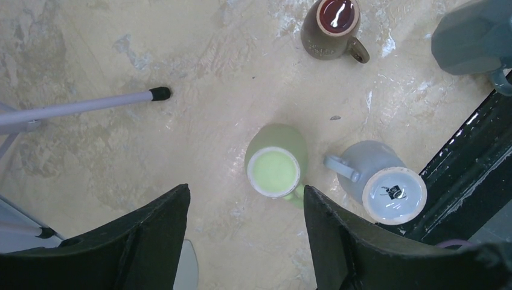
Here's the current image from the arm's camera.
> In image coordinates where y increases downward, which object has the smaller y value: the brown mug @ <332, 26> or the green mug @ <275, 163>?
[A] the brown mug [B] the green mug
[A]
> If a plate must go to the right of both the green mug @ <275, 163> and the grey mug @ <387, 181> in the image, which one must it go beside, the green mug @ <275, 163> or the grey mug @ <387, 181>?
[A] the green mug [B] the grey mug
[B]
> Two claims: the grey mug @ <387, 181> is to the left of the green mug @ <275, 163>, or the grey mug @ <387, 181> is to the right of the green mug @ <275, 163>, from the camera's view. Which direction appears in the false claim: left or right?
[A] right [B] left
[B]
